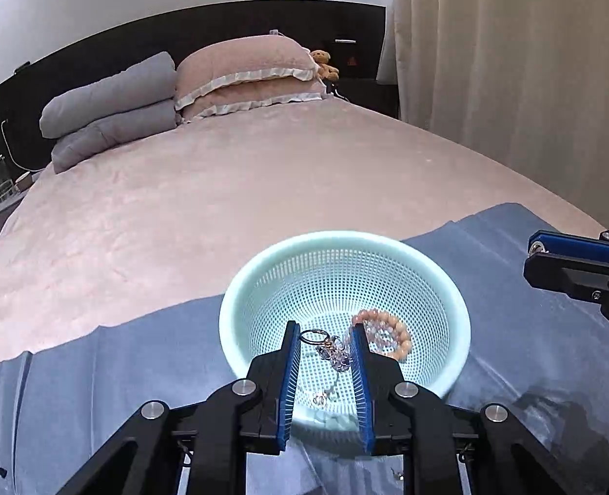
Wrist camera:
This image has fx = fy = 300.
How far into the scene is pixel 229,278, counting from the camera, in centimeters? 37.1
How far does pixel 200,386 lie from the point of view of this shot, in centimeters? 25.8
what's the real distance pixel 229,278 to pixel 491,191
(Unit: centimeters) 54.4
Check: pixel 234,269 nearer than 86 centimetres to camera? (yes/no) yes
